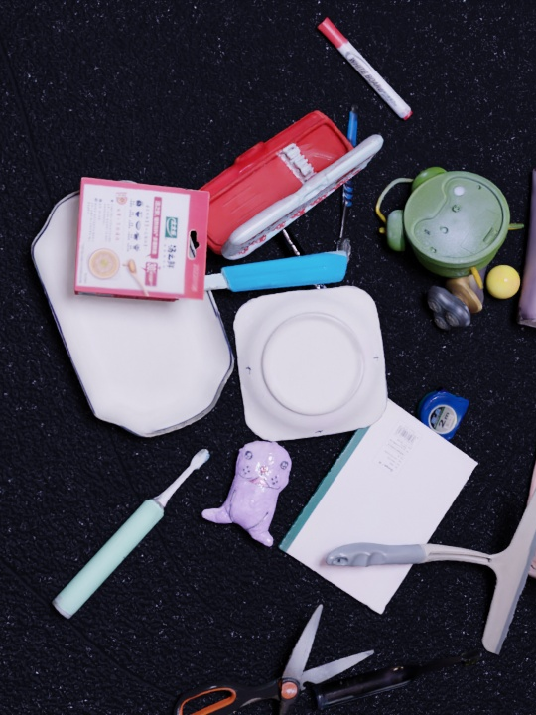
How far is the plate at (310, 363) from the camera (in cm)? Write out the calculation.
Opposite edges: (310, 289), (310, 437)
True size across the line of sight ~ 16.3 cm
Size in pixels = 437 - 289 = 148 px
Focal length ~ 910 px
Depth = focal length * true size / size in pixels = 910 * 16.3 / 148 = 100.2 cm
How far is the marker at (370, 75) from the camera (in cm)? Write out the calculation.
Opposite edges: (321, 22), (409, 117)
True size across the line of sight ~ 14.9 cm
Size in pixels = sqrt((409 - 321)**2 + (117 - 22)**2) = 129 px
Depth = focal length * true size / size in pixels = 910 * 14.9 / 129 = 105.1 cm
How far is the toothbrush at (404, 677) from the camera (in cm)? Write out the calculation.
Opposite edges: (313, 698), (481, 655)
True size across the line of sight ~ 20.0 cm
Size in pixels = sqrt((481 - 313)**2 + (698 - 655)**2) = 173 px
Depth = focal length * true size / size in pixels = 910 * 20.0 / 173 = 105.2 cm
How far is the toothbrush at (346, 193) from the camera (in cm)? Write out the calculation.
Opposite edges: (352, 108), (344, 251)
True size across the line of sight ~ 16.5 cm
Size in pixels = sqrt((352 - 344)**2 + (251 - 108)**2) = 143 px
Depth = focal length * true size / size in pixels = 910 * 16.5 / 143 = 105.0 cm
